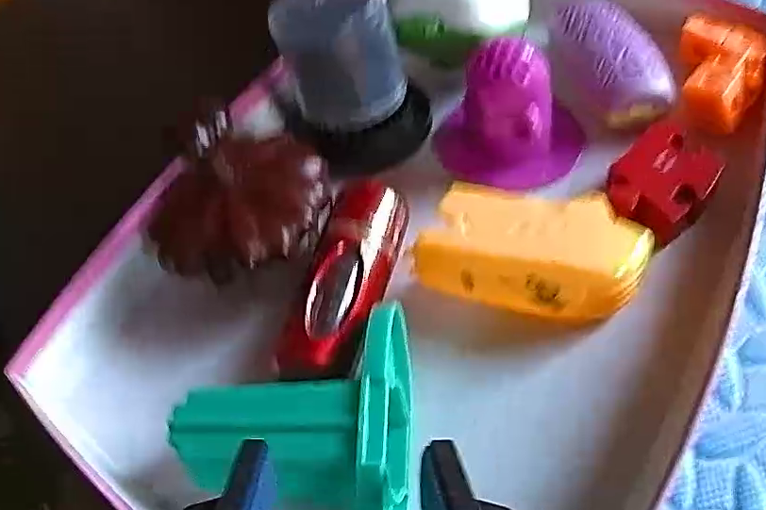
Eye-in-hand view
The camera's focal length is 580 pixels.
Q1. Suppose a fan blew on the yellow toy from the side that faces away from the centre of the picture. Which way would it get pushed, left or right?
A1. Left.

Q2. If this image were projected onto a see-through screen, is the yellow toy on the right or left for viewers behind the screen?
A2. Left.

